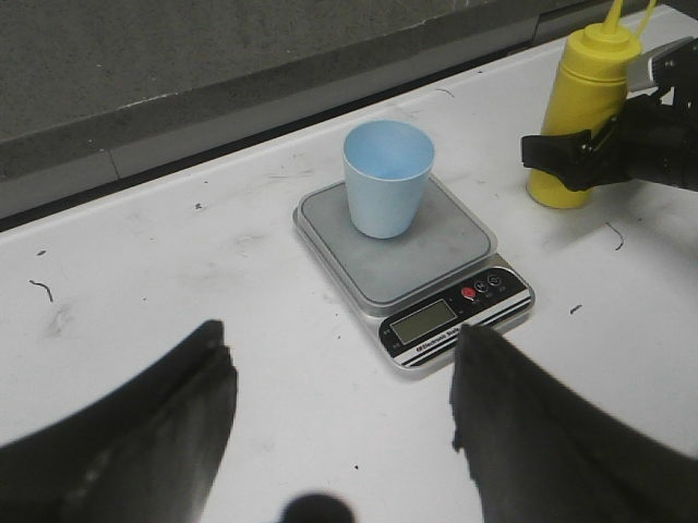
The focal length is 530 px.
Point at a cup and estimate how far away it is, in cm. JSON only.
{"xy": [388, 155], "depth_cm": 46.1}
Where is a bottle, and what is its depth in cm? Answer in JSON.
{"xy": [590, 87], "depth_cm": 44.9}
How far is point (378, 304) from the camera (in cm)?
42.8
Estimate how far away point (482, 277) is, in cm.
46.7
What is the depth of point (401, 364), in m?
0.411
